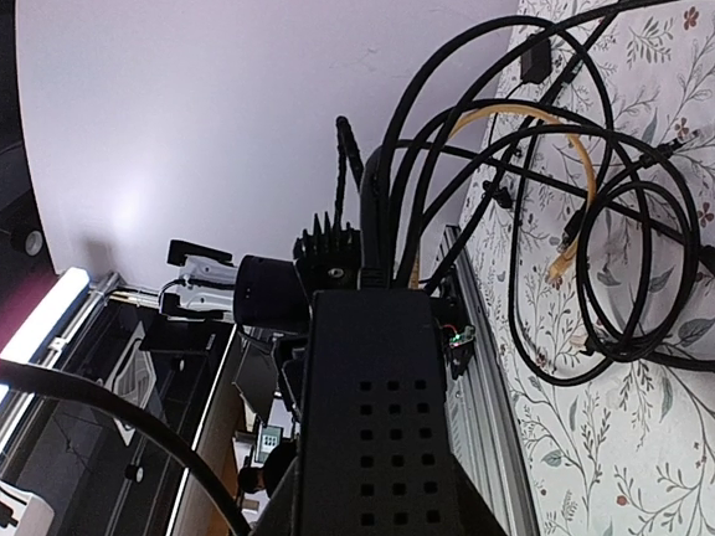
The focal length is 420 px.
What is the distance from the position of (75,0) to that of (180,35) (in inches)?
9.67

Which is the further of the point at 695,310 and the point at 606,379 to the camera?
the point at 606,379

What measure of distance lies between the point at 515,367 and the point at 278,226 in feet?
1.832

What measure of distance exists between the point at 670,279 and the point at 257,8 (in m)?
0.667

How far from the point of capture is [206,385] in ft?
18.397

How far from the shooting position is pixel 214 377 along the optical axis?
559.9 cm

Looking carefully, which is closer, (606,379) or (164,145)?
(606,379)

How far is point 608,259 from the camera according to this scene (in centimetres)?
28.2

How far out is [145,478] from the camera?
13.337 feet

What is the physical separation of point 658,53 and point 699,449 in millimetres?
263

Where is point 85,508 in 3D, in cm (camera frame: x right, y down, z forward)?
(-290.5, 256.2, 335.1)

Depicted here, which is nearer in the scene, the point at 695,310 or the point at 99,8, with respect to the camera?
the point at 695,310

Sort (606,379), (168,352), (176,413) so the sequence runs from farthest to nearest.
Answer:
(176,413) → (168,352) → (606,379)

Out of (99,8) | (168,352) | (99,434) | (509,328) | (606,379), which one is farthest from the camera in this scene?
(99,434)

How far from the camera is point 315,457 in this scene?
77 millimetres

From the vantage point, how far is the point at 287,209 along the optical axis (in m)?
0.804

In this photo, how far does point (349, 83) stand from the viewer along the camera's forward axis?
65.4cm

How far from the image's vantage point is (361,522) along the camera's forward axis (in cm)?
7.0

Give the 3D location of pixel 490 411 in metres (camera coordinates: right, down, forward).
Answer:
(0.151, 0.165, 0.448)

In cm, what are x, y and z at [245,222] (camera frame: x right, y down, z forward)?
(-22.6, -9.0, 82.7)

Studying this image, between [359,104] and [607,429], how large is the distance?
60.6 centimetres

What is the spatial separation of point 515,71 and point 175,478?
5.176m

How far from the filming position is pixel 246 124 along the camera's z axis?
70.5 centimetres
